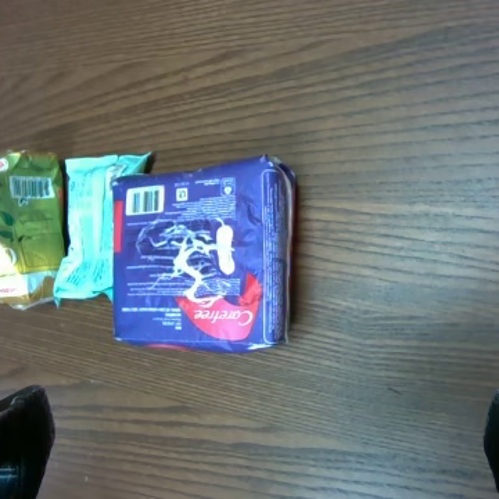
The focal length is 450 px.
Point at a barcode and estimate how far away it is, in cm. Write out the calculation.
Pixel: (31, 187)
Endpoints: (11, 187), (51, 187)
Size in pixels = 51 - 11 = 40 px
Physical size ≈ 3.0 cm
Depth = focal length × physical size / size in pixels = 450 × 3.0 / 40 = 33.8 cm
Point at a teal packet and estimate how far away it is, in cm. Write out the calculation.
Pixel: (83, 279)
Endpoints: (94, 295), (107, 155)
Size in pixels = √((107 - 94)² + (295 - 155)²) = 141 px
Physical size ≈ 11.8 cm
Depth = focal length × physical size / size in pixels = 450 × 11.8 / 141 = 37.7 cm
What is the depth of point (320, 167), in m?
0.325
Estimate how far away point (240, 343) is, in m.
0.278
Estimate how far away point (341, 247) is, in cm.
31.5
